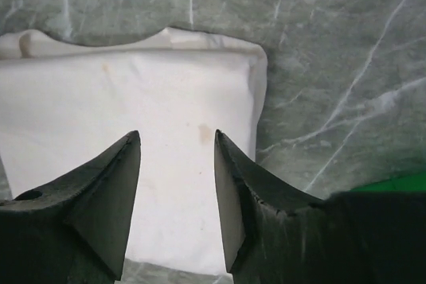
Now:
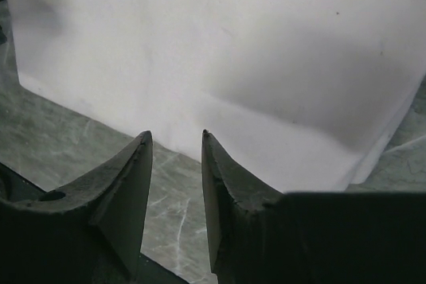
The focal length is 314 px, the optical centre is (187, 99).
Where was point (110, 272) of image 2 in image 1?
on the gripper
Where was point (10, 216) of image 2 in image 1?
on the gripper
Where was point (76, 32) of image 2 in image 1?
hidden
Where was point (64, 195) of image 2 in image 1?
on the gripper
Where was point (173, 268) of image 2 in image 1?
out of view
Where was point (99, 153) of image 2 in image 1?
hidden
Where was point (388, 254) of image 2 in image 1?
on the gripper
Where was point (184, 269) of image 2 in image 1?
out of view
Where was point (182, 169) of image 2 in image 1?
[152, 272]
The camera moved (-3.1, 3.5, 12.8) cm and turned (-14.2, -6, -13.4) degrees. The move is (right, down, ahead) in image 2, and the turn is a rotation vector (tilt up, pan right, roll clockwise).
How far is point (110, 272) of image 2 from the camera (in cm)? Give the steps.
Match in image 1: it moves with the camera, so can't triangulate
Depth by eye: about 7.2 cm
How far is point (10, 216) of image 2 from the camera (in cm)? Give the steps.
Match in image 1: it moves with the camera, so can't triangulate
Depth by eye: about 3.8 cm
